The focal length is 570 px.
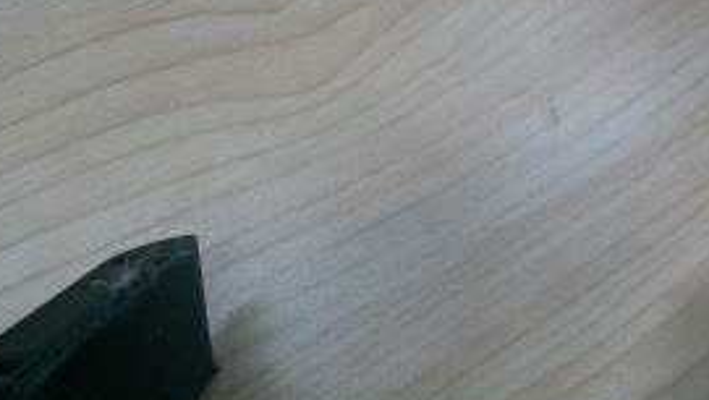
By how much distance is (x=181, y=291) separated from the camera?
80 millimetres

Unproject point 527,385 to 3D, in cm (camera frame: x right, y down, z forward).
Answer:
(2.8, 3.1, 8.9)

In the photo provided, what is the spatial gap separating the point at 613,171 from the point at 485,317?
4.0 cm

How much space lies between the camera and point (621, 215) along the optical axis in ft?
0.333

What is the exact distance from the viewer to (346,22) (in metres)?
0.132

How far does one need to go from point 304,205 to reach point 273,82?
3.1 centimetres

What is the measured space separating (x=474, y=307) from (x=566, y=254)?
0.78 inches

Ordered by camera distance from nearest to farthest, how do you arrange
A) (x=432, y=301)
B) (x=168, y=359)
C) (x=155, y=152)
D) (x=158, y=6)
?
(x=168, y=359) → (x=432, y=301) → (x=155, y=152) → (x=158, y=6)

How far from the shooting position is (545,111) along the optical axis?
115 mm

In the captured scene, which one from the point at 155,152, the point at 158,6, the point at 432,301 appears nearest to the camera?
the point at 432,301

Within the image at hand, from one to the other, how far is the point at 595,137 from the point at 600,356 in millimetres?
45

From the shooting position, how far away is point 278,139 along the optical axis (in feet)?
0.389

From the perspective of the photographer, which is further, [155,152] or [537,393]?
[155,152]

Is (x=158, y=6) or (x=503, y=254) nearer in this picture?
(x=503, y=254)

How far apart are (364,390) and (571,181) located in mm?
55

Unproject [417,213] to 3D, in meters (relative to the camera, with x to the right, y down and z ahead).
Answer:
(0.012, 0.003, 0.107)

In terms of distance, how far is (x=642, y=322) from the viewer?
0.300 ft

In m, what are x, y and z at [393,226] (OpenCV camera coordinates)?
(0.008, 0.005, 0.106)

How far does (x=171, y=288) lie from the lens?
78 millimetres

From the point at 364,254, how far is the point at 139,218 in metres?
0.044

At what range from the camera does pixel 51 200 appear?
0.118 metres

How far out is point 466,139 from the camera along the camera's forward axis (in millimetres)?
113
